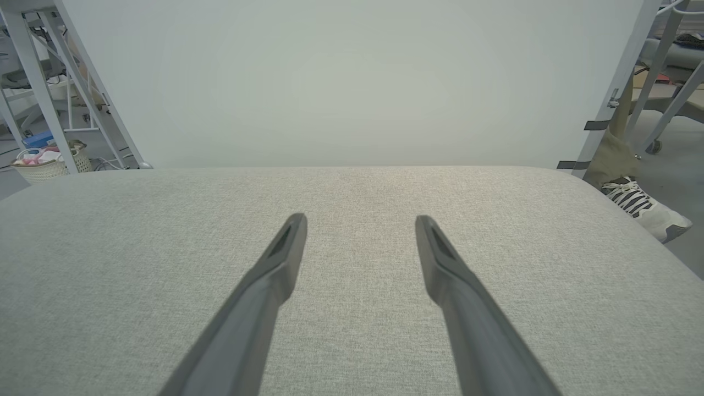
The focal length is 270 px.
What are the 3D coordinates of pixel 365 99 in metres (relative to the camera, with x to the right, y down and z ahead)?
(0.031, -0.209, 0.584)

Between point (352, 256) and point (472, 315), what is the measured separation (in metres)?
0.23

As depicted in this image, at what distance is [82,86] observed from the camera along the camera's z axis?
116.0cm

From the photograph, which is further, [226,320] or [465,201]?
[465,201]

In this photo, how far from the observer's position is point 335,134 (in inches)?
25.45

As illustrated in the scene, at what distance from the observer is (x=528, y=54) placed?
48.3 cm

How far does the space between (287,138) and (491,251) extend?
1.755 ft

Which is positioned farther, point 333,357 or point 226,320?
point 333,357

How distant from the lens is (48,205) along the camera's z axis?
16.37 inches

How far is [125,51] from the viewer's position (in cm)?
61.6

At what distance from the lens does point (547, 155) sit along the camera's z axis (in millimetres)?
590

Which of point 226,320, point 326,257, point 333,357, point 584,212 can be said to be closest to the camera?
point 226,320

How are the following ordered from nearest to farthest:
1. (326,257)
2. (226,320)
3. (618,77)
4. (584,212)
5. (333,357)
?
(226,320)
(333,357)
(326,257)
(584,212)
(618,77)

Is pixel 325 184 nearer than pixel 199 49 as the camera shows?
Yes

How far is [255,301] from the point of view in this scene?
7.1 centimetres

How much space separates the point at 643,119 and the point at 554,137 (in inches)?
57.13

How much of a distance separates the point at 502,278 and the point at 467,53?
428 millimetres

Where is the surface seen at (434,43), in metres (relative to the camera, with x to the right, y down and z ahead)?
(0.155, -0.286, 0.499)

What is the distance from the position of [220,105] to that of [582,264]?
737 millimetres

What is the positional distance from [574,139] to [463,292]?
2.219 feet

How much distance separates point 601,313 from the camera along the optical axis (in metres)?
0.23

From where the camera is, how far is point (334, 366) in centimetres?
20.3

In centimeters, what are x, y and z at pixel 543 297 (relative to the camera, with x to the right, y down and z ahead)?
(17.6, 9.2, 24.2)
